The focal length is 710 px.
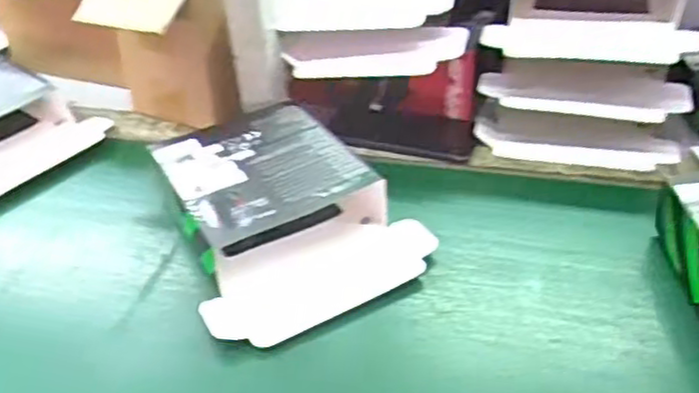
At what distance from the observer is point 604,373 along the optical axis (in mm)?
509

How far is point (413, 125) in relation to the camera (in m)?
0.782

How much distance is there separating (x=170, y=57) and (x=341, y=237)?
324 mm

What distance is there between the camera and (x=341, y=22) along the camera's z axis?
746mm

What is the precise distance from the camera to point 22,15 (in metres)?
0.995

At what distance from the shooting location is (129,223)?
2.251 ft

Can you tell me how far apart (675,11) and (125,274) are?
584 millimetres

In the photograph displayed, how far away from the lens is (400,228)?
630mm

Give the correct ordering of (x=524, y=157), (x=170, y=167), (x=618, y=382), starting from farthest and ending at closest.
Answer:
1. (x=524, y=157)
2. (x=170, y=167)
3. (x=618, y=382)

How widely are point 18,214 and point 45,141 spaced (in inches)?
5.21

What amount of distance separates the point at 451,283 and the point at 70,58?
28.42 inches

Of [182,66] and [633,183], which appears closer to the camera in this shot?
[633,183]

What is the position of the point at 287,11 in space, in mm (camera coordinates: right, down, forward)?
(-67, -200, 762)

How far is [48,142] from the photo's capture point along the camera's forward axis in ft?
2.679

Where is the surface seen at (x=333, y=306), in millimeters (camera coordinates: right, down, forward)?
(-12, 89, 568)

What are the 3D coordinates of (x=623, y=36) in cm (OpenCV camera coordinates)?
(26.9, -15.7, 69.5)

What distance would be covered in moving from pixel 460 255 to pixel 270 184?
176 mm

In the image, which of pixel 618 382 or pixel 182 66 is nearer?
pixel 618 382

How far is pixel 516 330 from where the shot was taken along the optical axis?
0.550 metres

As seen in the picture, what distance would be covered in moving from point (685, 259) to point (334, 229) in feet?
0.949

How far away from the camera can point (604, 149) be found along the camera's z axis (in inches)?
28.73

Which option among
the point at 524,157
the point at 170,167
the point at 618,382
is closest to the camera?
the point at 618,382

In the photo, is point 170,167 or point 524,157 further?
point 524,157
